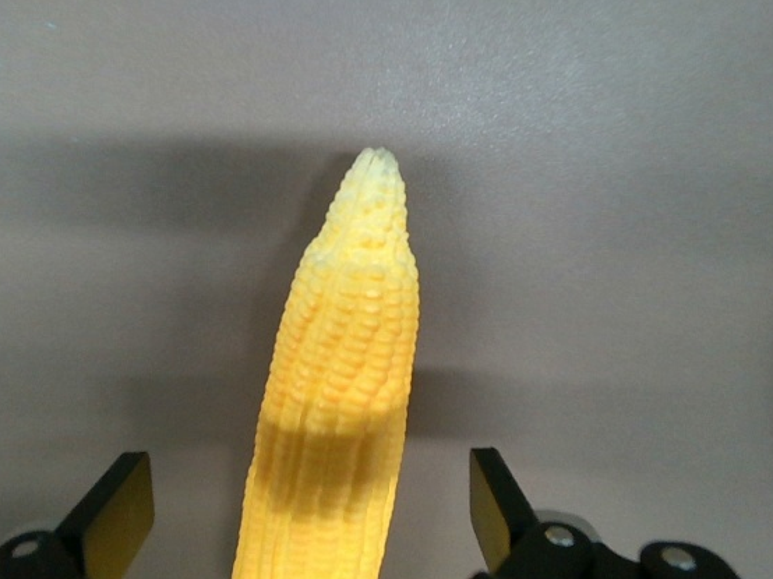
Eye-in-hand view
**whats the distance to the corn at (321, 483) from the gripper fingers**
20 mm.

